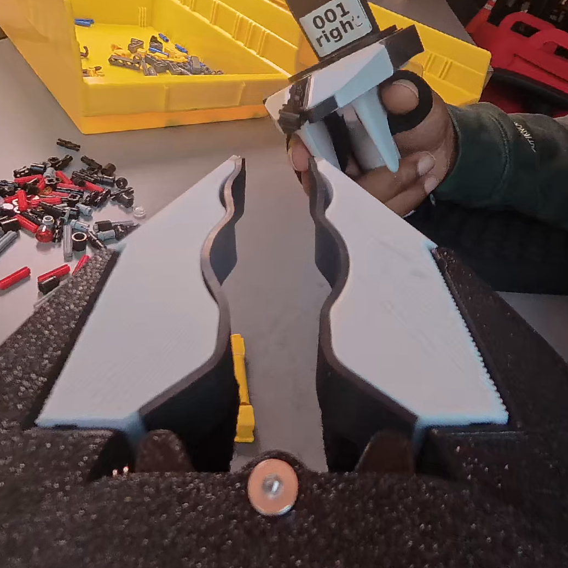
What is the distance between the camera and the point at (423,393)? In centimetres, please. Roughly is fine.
7cm or so.

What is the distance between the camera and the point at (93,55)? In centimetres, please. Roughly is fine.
43cm or so.

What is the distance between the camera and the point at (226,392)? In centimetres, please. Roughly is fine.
8cm or so.

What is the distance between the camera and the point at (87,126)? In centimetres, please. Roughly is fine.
32cm or so.

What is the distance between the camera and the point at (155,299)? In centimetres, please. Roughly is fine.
8cm or so.

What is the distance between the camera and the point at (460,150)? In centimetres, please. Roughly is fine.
30cm or so.

